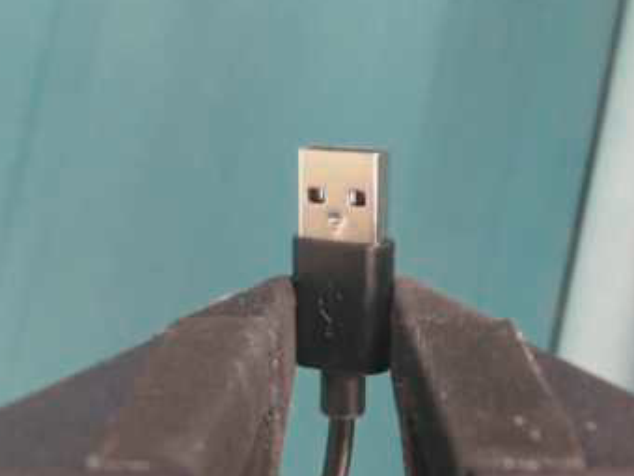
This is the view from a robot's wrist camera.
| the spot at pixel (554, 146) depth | 18.5 in |
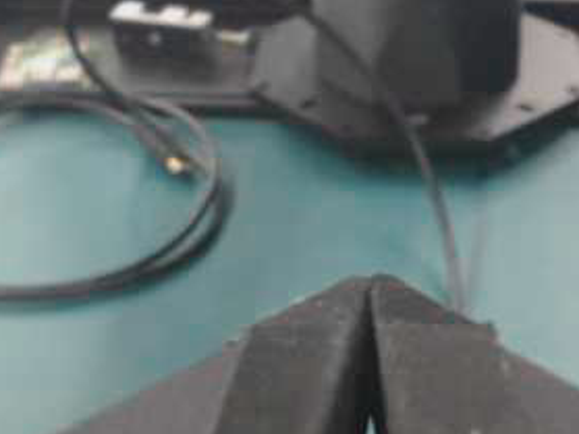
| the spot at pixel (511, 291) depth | 23.4 in |
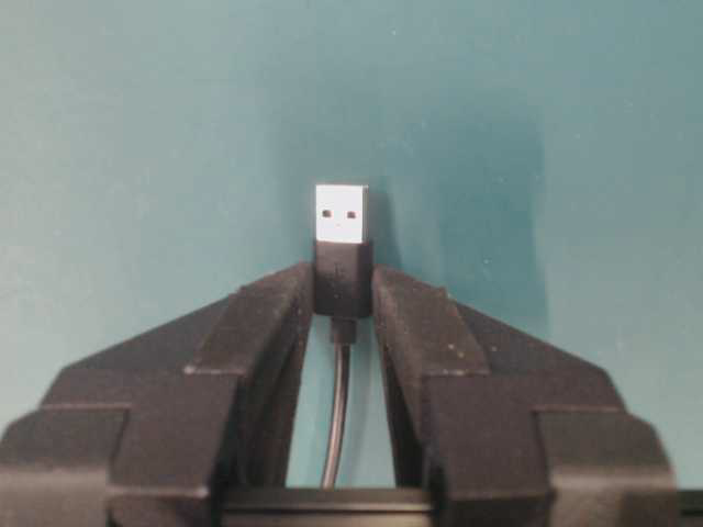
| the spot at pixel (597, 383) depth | 3.3 in |
